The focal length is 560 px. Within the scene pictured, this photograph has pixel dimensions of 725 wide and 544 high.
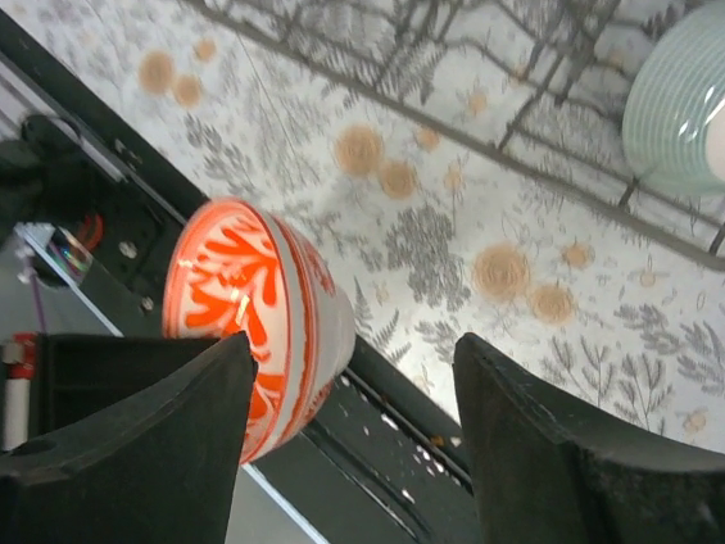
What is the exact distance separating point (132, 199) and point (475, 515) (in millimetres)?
402

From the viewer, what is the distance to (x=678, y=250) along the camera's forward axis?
1.216 feet

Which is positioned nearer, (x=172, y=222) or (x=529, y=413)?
(x=529, y=413)

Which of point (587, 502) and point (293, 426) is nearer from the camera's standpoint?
point (587, 502)

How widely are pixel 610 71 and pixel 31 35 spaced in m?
0.55

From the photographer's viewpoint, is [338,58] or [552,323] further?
[338,58]

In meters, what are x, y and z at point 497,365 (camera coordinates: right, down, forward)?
(0.027, 0.019, 0.113)

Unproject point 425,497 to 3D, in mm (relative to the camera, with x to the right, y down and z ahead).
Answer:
(49, 177, 433)

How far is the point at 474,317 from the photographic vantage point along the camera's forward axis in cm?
41.8

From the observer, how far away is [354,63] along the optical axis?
1.448ft

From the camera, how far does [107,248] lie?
20.65 inches

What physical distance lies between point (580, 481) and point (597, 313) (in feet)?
1.16

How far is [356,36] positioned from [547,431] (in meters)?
0.42

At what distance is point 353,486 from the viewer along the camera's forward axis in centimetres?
45.2

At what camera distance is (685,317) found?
0.37 metres

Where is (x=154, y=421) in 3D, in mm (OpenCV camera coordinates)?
(-32, 23, 85)

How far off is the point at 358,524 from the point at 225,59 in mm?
409

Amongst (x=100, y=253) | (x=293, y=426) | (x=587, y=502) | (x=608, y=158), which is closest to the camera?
(x=587, y=502)

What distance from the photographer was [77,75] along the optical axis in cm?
53.9

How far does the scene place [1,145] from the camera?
43.2 cm

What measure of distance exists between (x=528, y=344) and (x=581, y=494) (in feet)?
1.17

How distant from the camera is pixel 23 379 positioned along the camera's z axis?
22.5 centimetres

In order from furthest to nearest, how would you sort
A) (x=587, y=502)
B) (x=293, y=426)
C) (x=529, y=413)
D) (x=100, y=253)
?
(x=100, y=253), (x=293, y=426), (x=529, y=413), (x=587, y=502)
